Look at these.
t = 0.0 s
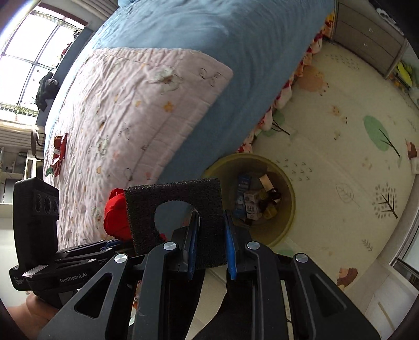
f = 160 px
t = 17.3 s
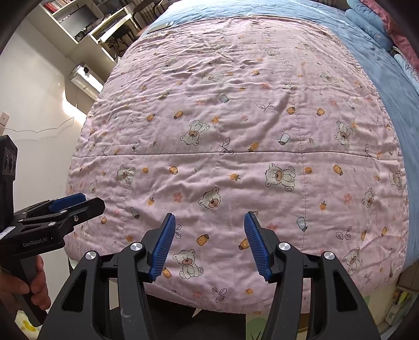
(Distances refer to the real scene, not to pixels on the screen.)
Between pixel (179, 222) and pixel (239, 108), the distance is 25.3 cm.
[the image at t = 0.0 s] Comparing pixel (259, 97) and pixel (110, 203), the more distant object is pixel (259, 97).
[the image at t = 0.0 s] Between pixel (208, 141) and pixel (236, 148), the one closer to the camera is pixel (208, 141).
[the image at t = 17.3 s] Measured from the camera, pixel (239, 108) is 30.8 cm away.
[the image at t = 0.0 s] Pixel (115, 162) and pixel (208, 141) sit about 19.3 cm from each other.
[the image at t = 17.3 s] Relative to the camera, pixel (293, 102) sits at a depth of 28.3 cm.
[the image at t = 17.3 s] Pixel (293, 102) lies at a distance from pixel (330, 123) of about 9.3 cm.
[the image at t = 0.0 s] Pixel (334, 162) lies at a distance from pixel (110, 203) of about 74.0 cm.
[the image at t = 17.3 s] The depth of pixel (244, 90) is 31.8 cm.
